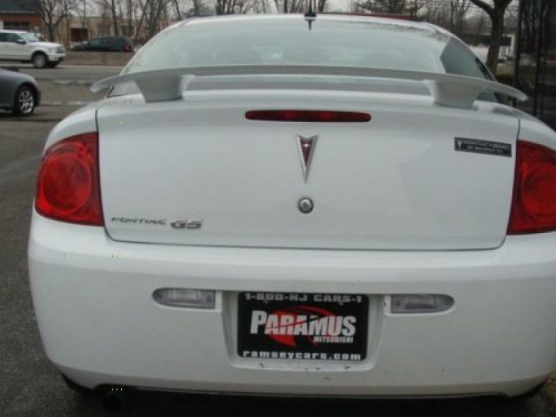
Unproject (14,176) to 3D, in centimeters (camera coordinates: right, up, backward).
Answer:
(-309, 38, -838)

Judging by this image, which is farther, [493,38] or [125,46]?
[125,46]

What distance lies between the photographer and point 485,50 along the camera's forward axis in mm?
43726

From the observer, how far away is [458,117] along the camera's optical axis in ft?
7.30

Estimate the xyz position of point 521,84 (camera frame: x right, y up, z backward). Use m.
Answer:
(4.18, 2.14, -12.13)

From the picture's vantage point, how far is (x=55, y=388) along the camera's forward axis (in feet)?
10.4

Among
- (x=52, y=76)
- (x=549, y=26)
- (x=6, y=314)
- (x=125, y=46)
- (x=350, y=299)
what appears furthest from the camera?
(x=125, y=46)

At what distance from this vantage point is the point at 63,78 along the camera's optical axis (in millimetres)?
28415

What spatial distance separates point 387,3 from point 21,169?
4298 cm

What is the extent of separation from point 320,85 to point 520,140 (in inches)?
26.7

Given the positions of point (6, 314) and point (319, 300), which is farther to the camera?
point (6, 314)

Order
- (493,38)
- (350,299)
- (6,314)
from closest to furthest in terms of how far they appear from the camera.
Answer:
(350,299) < (6,314) < (493,38)

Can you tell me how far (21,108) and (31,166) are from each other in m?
7.07

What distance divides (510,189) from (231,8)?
156 ft

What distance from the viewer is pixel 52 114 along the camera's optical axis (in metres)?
16.3

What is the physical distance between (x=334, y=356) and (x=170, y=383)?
0.53 metres

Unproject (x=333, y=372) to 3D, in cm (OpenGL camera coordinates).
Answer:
(17, -51, -220)

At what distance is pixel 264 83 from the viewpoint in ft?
7.97

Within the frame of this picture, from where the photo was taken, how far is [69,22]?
80.0m

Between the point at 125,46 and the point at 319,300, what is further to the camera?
the point at 125,46

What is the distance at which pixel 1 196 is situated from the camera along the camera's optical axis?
23.8 feet

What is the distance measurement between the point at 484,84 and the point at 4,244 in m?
4.26

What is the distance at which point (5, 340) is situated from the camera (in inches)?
144
